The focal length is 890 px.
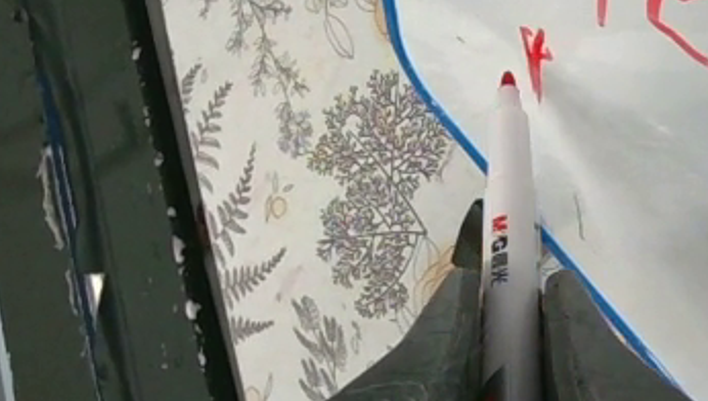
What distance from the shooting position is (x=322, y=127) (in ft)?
1.092

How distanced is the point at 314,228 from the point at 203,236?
0.066 m

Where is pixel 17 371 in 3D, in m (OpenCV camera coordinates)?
(-0.150, 0.078, 0.438)

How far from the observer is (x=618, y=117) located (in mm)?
168

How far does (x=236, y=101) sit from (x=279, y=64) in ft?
0.084

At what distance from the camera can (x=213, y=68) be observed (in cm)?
37.0

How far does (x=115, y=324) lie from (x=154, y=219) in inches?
1.94

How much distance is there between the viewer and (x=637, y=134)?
164mm

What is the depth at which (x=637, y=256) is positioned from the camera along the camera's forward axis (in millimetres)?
199

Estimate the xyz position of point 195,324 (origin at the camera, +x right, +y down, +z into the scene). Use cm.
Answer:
(-6.1, 4.9, 37.0)

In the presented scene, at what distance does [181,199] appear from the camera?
385mm

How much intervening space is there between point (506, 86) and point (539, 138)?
1.19 inches

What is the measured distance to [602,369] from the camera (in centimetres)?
9.6

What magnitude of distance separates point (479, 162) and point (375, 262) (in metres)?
0.069

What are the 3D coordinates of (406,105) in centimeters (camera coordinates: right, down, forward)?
(1.9, -3.3, 31.0)

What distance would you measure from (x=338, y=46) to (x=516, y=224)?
0.633 ft

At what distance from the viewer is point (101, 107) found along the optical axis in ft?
1.354

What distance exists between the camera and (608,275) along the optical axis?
0.221m
